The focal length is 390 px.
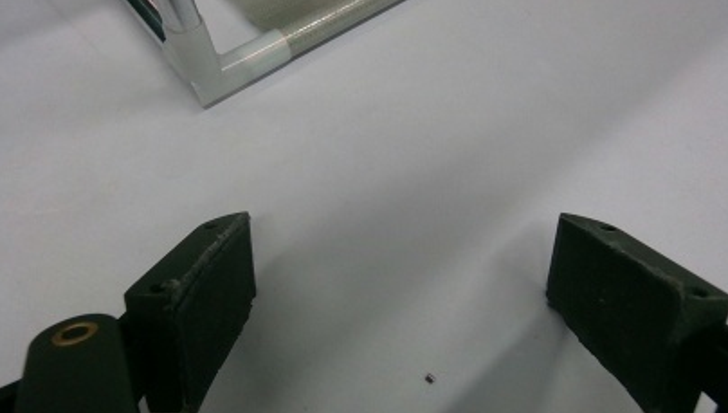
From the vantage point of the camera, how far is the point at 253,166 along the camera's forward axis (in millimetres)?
131

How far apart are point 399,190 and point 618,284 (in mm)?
68

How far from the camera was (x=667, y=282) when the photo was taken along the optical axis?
0.063 m

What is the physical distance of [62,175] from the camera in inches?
5.11

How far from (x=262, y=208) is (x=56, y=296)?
62 mm

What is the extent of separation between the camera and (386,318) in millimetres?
108

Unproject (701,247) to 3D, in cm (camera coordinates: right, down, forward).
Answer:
(10.2, 1.2, 11.6)

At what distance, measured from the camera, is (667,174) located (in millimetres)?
128

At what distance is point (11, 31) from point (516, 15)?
8.25 inches

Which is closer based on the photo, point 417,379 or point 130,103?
point 417,379

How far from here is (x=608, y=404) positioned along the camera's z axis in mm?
97

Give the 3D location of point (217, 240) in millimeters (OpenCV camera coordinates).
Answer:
(-29, 7, 77)

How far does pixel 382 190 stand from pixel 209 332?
0.234 ft

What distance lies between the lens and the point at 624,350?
0.071 meters

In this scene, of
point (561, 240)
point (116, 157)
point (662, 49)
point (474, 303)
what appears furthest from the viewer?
point (662, 49)

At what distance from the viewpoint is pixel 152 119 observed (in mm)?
140

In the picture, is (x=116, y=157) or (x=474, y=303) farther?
(x=116, y=157)

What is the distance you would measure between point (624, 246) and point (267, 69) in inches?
4.93

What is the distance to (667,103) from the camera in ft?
0.464

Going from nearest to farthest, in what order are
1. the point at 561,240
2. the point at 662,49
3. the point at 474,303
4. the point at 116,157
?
the point at 561,240
the point at 474,303
the point at 116,157
the point at 662,49

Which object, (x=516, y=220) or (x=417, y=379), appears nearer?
(x=417, y=379)

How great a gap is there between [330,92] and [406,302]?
81 millimetres

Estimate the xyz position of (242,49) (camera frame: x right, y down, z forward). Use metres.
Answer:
(-0.043, -0.056, 0.139)
